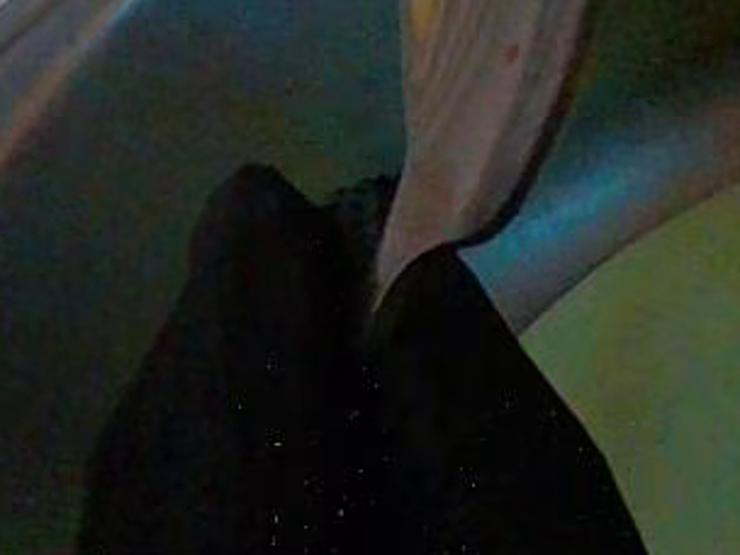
Range to the spot at <383, 422>?
72mm

Range to the spot at <368, 293>?
81mm

Range to the spot at <361, 317>?
79mm

Range to the spot at <592, 507>?
68mm

Range to the spot at <103, 492>?
67mm

Range to the spot at <234, 237>?
81mm

What's the distance from my viewpoint to the spot at <675, 191>?
278mm

From the spot at <675, 191>, how far is the spot at <103, 492>?
237mm

